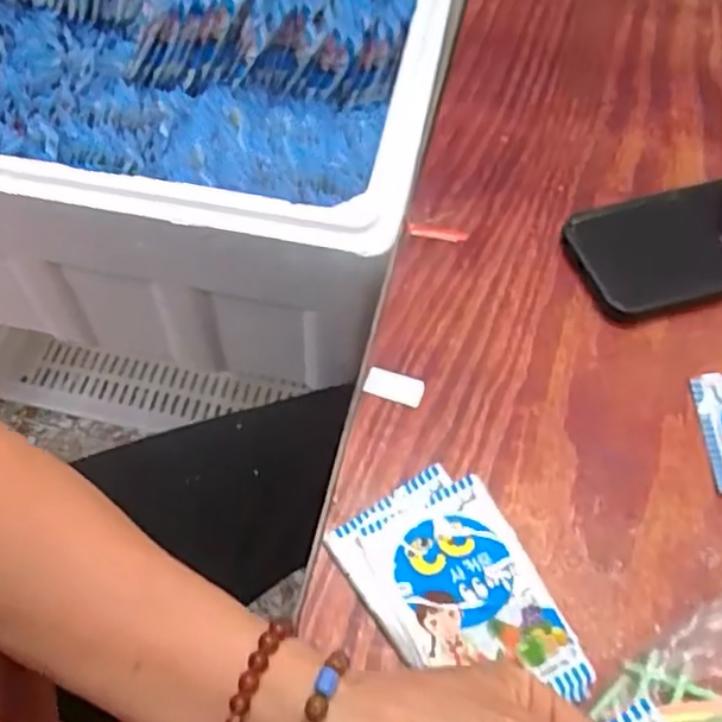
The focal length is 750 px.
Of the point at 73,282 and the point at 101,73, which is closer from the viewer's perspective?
the point at 73,282

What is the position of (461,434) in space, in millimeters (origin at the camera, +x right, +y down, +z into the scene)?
(53, 39, 423)

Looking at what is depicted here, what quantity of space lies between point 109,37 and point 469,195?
0.47 metres

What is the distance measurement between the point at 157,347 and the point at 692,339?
414mm

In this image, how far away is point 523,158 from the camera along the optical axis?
0.53 meters

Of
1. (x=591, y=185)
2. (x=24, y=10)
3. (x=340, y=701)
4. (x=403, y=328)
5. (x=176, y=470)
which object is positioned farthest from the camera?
(x=24, y=10)

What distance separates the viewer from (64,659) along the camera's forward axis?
11.74 inches

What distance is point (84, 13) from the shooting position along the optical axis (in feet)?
2.54

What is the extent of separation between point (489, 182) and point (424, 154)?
0.168 ft

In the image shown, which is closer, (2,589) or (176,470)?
(2,589)

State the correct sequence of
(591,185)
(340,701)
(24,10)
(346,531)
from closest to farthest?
(340,701) < (346,531) < (591,185) < (24,10)

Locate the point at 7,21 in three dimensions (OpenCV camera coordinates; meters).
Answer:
(-0.374, -0.359, 0.745)

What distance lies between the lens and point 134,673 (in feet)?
0.95

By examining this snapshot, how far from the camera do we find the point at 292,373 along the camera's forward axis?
642mm

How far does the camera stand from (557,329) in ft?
1.51

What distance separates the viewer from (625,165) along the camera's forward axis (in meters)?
0.53

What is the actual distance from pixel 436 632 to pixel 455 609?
0.047 ft

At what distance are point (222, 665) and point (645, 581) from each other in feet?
0.71

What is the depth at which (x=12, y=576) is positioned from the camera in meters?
0.29

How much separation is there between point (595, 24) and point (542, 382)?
0.34 m

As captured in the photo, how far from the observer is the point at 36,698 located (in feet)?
1.33

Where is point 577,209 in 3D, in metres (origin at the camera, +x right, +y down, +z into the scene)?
(0.139, -0.100, 0.504)

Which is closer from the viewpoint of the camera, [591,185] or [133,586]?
[133,586]
